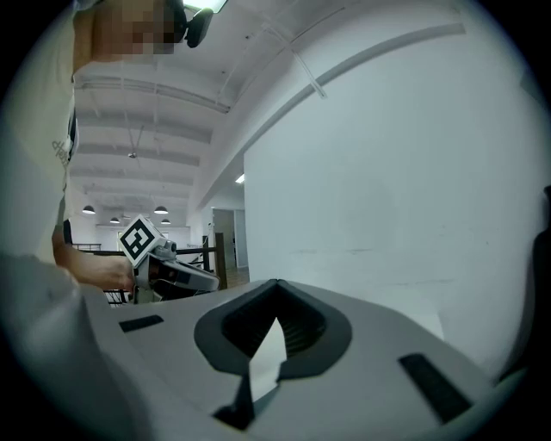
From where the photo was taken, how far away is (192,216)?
184.27 inches

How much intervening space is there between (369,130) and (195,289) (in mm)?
834

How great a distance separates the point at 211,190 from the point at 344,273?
258.0 centimetres

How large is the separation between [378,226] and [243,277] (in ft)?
12.019

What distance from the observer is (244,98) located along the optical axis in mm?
1434

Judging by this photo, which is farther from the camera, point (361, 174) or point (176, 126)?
point (176, 126)

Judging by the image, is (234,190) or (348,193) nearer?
(348,193)

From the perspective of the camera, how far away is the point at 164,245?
21.0 centimetres

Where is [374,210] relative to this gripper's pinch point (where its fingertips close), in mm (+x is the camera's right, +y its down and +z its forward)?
(417, -85, 362)

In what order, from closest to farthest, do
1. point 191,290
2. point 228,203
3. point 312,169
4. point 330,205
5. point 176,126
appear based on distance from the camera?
point 191,290
point 330,205
point 312,169
point 176,126
point 228,203

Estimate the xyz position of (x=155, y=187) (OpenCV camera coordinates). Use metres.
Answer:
(-4.678, -1.209, 3.930)

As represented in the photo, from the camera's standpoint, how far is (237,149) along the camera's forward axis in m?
1.388

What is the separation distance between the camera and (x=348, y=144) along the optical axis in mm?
544

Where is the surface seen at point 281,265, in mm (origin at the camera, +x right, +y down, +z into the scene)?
(38, 331, 880)

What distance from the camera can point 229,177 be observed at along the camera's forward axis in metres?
1.967

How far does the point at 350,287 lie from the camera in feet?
1.706

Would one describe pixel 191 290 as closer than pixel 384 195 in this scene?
Yes

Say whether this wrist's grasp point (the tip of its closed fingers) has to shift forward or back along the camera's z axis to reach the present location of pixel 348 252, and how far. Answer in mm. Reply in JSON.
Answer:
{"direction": "forward", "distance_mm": 440}

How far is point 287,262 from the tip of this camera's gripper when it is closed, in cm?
77.5

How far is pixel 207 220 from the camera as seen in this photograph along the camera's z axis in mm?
4113

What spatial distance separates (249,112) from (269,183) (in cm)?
101.6

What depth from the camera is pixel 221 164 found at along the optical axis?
1800 millimetres

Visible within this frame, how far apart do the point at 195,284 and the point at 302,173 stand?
752 millimetres

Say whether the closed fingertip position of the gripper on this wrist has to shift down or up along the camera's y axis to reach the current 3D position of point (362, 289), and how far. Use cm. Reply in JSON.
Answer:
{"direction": "down", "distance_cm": 26.8}

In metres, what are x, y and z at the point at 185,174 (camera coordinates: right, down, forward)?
(-3.284, -1.603, 4.067)

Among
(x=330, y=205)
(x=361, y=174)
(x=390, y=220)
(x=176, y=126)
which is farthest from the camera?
(x=176, y=126)

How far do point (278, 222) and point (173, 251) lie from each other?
72.4 cm
